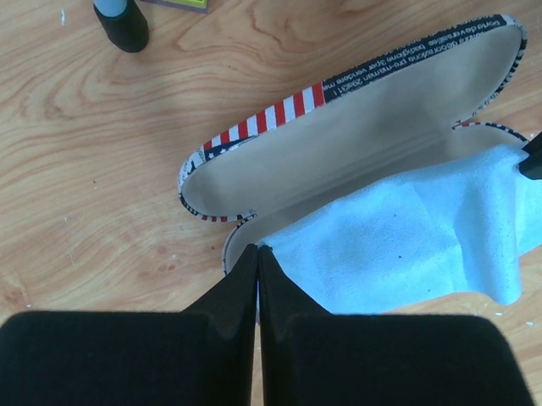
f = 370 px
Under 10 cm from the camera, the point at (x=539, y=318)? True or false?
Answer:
false
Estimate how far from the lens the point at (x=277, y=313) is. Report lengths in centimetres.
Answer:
8.0 cm
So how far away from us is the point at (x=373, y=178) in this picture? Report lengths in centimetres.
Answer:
19.2 cm
